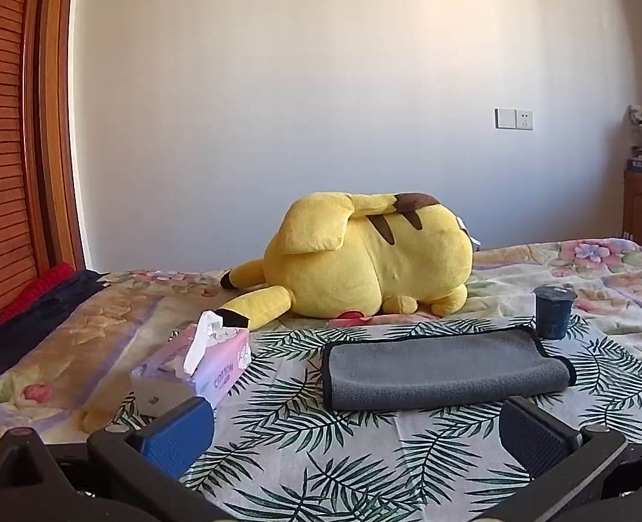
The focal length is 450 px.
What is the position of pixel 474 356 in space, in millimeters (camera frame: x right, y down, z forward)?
(195, 121, 536)

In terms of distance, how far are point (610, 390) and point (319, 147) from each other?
148.2cm

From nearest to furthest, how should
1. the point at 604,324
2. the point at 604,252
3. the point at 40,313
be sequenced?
the point at 604,324 → the point at 40,313 → the point at 604,252

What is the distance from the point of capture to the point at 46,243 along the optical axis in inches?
33.30

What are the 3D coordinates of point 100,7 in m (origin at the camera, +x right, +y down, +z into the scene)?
(-1.014, -1.155, 1.588)

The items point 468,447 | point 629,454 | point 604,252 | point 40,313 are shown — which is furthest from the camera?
point 604,252

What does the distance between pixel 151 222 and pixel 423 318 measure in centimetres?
143.0

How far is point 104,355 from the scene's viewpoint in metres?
0.613

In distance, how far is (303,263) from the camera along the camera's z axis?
74.5cm

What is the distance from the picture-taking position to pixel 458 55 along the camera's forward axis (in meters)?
1.618

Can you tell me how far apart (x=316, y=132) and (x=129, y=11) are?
1.027 m

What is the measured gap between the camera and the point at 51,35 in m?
1.467

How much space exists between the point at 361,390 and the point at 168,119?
1.613m

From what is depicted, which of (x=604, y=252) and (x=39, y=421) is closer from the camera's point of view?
(x=39, y=421)

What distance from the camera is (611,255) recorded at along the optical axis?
97.1 cm

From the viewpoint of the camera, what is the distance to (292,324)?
2.432 feet

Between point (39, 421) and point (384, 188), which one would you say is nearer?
point (39, 421)

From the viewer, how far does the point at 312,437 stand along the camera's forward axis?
405 millimetres

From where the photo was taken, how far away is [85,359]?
23.40 inches

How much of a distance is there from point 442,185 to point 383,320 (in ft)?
3.780

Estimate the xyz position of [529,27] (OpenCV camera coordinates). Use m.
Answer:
(0.856, -1.021, 1.561)

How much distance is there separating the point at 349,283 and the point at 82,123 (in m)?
1.626

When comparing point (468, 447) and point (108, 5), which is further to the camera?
point (108, 5)
